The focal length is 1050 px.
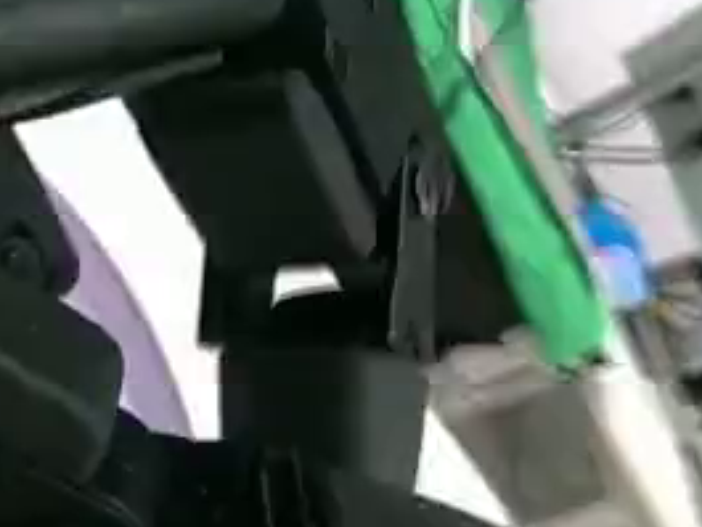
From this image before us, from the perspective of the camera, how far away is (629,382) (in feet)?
4.419

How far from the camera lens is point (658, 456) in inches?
53.35

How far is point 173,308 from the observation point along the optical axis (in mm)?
463

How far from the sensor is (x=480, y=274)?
956mm

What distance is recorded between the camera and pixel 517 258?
3.099 feet

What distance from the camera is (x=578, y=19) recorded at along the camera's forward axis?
7.116 feet

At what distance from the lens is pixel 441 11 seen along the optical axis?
2.827 feet

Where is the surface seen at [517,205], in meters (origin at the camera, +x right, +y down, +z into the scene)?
(0.146, -0.051, 0.934)

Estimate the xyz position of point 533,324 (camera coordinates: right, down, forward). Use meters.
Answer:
(0.169, 0.058, 0.981)

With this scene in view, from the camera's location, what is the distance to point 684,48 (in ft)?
5.182

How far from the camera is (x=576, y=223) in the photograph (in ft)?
3.478
